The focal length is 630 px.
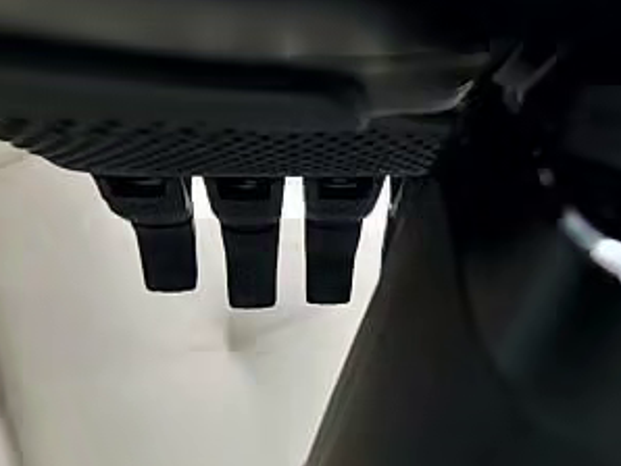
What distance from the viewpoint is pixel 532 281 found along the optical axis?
6.6 centimetres

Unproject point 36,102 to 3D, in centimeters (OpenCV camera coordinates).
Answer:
(-3.0, -1.4, 6.9)

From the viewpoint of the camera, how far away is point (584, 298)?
0.204ft

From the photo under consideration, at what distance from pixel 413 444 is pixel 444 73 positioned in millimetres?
48

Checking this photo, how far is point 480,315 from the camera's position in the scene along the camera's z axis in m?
0.07

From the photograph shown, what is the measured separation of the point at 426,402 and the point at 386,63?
0.04m

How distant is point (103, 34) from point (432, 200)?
0.04 meters

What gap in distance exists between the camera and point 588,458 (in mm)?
68

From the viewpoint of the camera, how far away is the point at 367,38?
6.4 centimetres

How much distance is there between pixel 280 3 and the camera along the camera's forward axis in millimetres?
59

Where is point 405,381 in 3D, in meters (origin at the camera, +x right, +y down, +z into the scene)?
(0.013, 0.020, 0.083)

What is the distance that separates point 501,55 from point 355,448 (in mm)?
59

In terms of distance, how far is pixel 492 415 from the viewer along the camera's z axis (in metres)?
0.07

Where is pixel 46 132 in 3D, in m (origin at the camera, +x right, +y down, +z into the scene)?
(-0.032, -0.012, 0.078)

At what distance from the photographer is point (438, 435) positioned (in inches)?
3.12

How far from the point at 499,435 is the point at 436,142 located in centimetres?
3.9

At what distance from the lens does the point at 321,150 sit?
91mm
